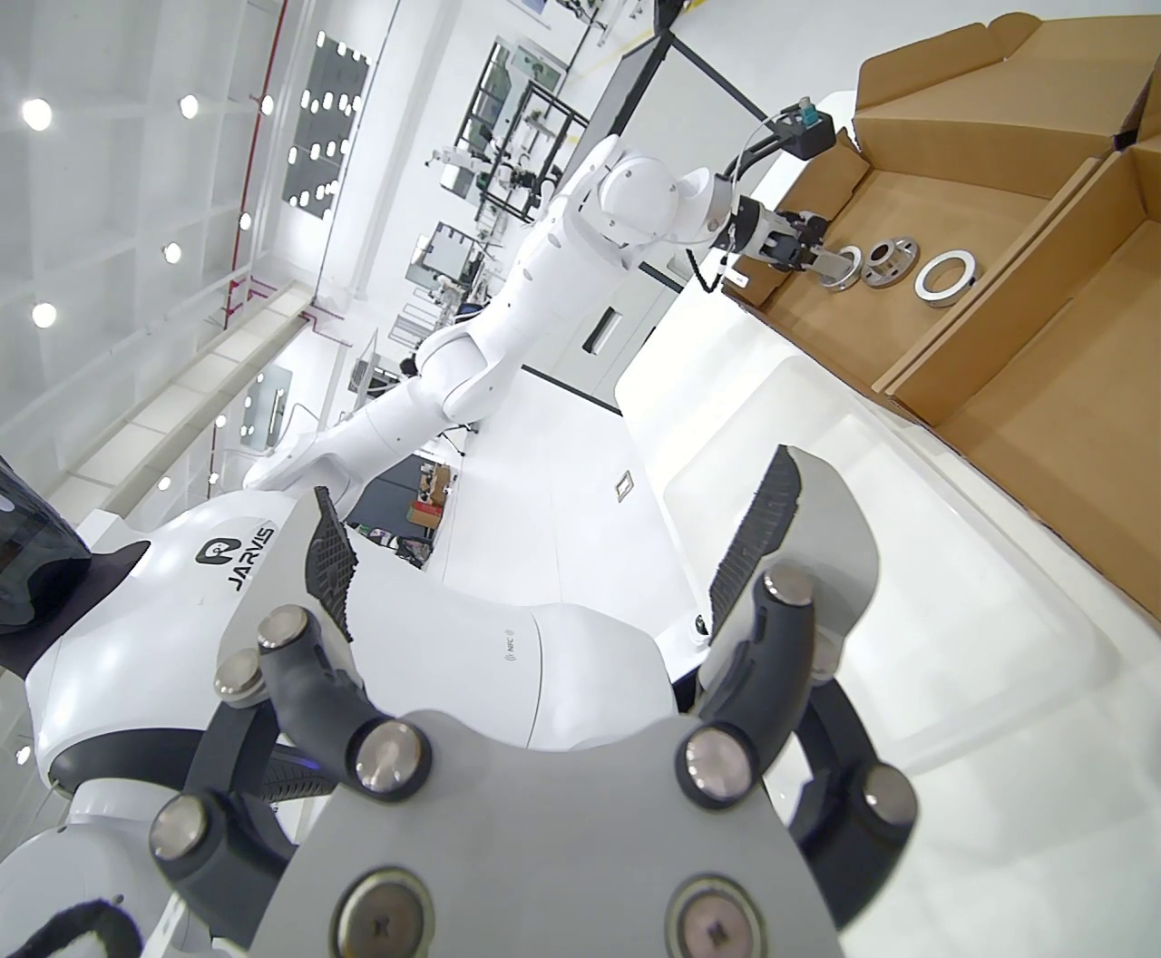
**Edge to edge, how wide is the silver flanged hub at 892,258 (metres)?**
Roughly 0.059 metres.

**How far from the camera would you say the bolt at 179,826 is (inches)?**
That's 2.2 inches.

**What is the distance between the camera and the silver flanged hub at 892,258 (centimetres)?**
41.4 centimetres, roughly.

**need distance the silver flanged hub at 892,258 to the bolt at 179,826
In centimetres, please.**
Looks like 59.3 centimetres.

